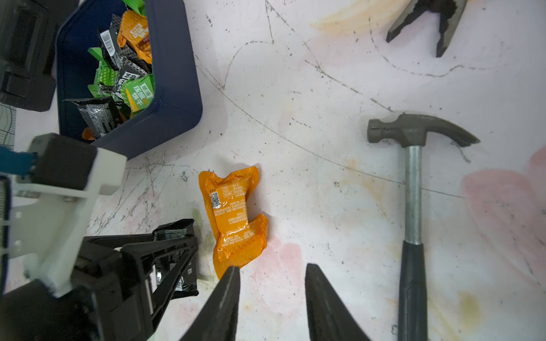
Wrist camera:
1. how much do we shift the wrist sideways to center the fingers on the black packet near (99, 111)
About 20.3 cm left, I think.
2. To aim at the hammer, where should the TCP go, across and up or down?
9.9 cm right and 4.9 cm up.
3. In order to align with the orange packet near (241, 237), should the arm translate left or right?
Left, judging by the image.
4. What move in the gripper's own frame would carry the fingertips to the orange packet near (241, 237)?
The gripper should go 2.7 cm left, 4.5 cm down and 6.8 cm forward.
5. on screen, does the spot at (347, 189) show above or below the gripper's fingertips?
The spot at (347, 189) appears above the gripper's fingertips in the photo.
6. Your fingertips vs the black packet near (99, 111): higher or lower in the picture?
The fingertips are lower in the picture.
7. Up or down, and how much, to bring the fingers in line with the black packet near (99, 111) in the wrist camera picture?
Just 4.2 cm up.
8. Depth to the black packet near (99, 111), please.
About 22.6 cm from the camera.
